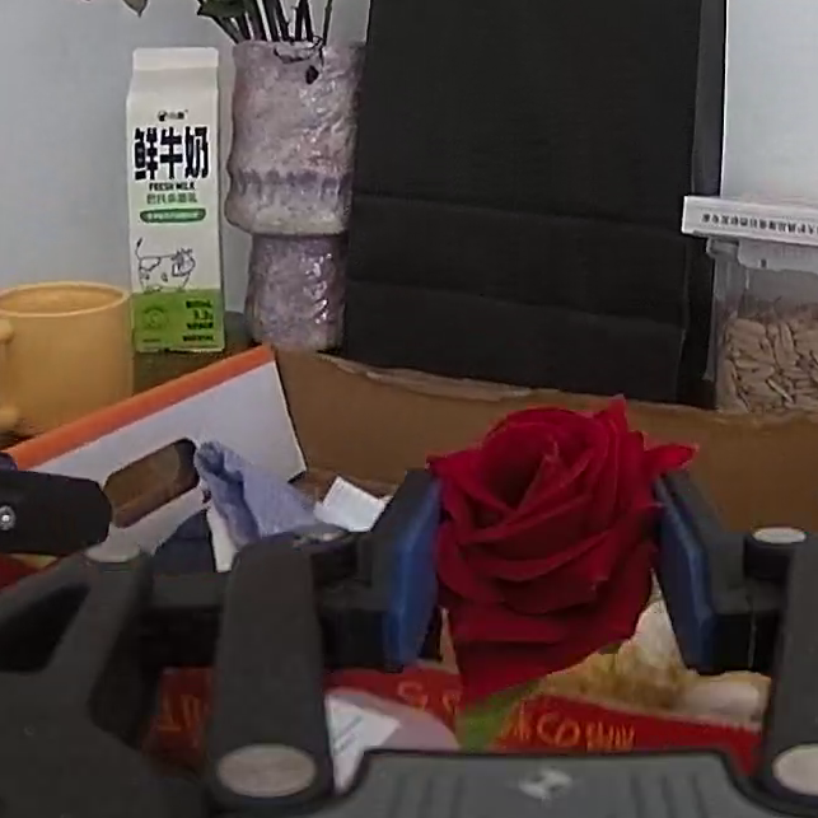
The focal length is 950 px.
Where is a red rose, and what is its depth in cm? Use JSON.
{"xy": [543, 554], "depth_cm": 12.6}
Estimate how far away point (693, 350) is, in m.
0.64
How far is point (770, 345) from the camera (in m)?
0.59
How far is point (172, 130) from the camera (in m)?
0.67
